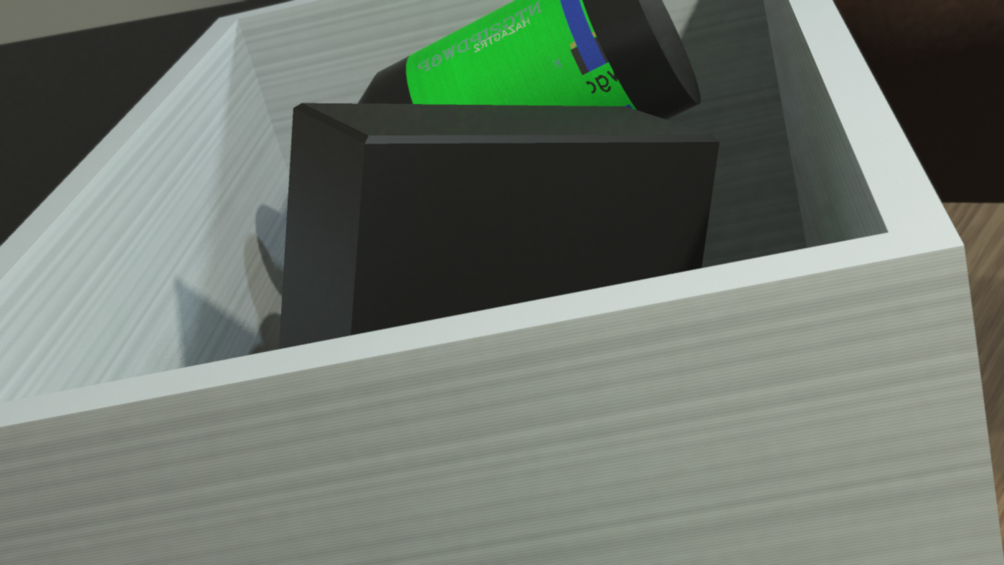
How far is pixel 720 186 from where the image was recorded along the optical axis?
1.724ft

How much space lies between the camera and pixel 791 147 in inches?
19.75

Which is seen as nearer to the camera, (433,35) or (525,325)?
(525,325)

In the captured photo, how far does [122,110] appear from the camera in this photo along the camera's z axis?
4362mm

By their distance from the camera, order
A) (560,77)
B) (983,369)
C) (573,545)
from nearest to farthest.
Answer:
(573,545)
(560,77)
(983,369)

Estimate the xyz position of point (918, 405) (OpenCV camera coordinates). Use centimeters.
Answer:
(6.6, 2.0, 23.0)

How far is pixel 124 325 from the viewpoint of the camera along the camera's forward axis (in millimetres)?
372

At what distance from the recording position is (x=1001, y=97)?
1695 millimetres

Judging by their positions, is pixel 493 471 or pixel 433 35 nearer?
pixel 493 471

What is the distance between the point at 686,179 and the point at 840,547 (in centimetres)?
12.7

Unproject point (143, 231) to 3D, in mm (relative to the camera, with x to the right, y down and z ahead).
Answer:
(-98, -14, 395)

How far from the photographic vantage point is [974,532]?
0.240 meters

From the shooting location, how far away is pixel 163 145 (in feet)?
1.383

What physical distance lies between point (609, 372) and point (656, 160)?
0.121 meters

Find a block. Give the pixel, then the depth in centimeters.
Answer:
(480,209), 32.3 centimeters

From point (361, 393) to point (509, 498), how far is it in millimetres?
31

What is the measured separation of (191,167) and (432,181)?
14.9 cm

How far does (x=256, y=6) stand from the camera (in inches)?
209.05
